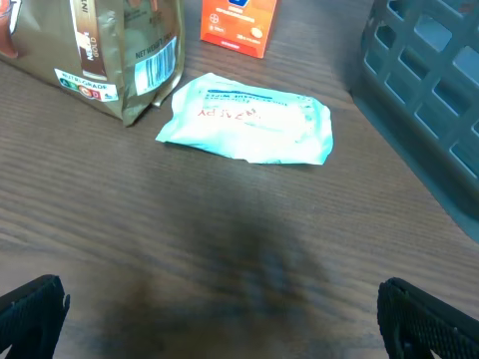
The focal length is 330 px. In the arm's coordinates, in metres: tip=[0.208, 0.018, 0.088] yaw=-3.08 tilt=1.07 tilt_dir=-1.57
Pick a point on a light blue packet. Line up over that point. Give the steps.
Light blue packet: pixel (256, 125)
Going straight down, the gripper lands at: (198, 345)
Error right in the picture: about 0.035 m
Error up in the picture: about 0.140 m
Picture right, in the arm's axes = (cos(yaw), sin(yaw)) = (cos(-3.08), sin(-3.08)) = (-0.998, -0.062)
Picture up, in the arm's axes = (-sin(yaw), cos(yaw)) = (0.062, -0.998)
Move = error right * picture right + error up * picture up = 0.035 * (-0.998, -0.062) + 0.140 * (0.062, -0.998) = (-0.026, -0.142) m
Goal = tip + move = (0.208, 0.018) + (-0.026, -0.142) = (0.182, -0.124) m
Length of the move = sqrt((-0.026)^2 + (-0.142)^2) = 0.144 m
Lined up before moving (within 0.02 m)? 0.144 >= 0.02, so no
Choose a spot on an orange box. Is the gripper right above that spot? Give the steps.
Orange box: pixel (235, 19)
Going straight down, the gripper lands at: (198, 345)
Error right in the picture: about 0.020 m
Error up in the picture: about 0.270 m
Picture right, in the arm's axes = (cos(yaw), sin(yaw)) = (cos(-3.08), sin(-3.08)) = (-0.998, -0.062)
Picture up, in the arm's axes = (-sin(yaw), cos(yaw)) = (0.062, -0.998)
Move = error right * picture right + error up * picture up = 0.020 * (-0.998, -0.062) + 0.270 * (0.062, -0.998) = (-0.003, -0.271) m
Goal = tip + move = (0.208, 0.018) + (-0.003, -0.271) = (0.205, -0.253) m
Length of the move = sqrt((-0.003)^2 + (-0.271)^2) = 0.271 m
Lined up (within 0.02 m)? 0.271 >= 0.02, so no
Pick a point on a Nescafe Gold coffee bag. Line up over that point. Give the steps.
Nescafe Gold coffee bag: pixel (100, 46)
Going straight down, the gripper lands at: (198, 345)
Error right in the picture: about -0.072 m
Error up in the picture: about 0.155 m
Picture right, in the arm's axes = (cos(yaw), sin(yaw)) = (cos(-3.08), sin(-3.08)) = (-0.998, -0.062)
Picture up, in the arm's axes = (-sin(yaw), cos(yaw)) = (0.062, -0.998)
Move = error right * picture right + error up * picture up = -0.072 * (-0.998, -0.062) + 0.155 * (0.062, -0.998) = (0.081, -0.150) m
Goal = tip + move = (0.208, 0.018) + (0.081, -0.150) = (0.289, -0.132) m
Length of the move = sqrt(0.081^2 + (-0.150)^2) = 0.170 m
Lined up before moving (within 0.02 m)? 0.170 >= 0.02, so no
